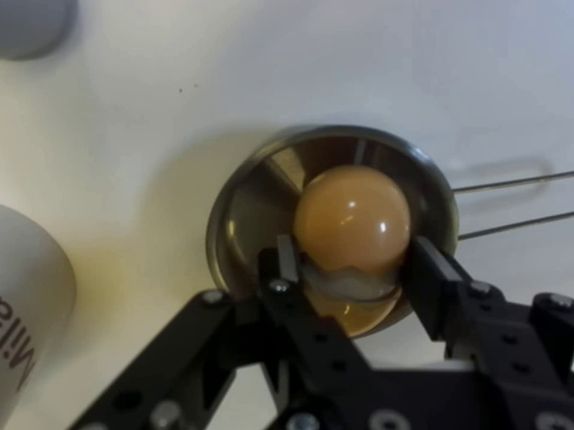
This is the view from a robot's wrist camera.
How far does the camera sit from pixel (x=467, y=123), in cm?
17.6 cm.
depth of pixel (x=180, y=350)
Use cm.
9.8 cm.
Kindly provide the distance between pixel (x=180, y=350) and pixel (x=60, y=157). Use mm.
118 mm.
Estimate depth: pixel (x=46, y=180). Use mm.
181 mm.
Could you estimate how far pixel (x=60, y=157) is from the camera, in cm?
17.7 cm.
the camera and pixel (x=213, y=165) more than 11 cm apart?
Yes.
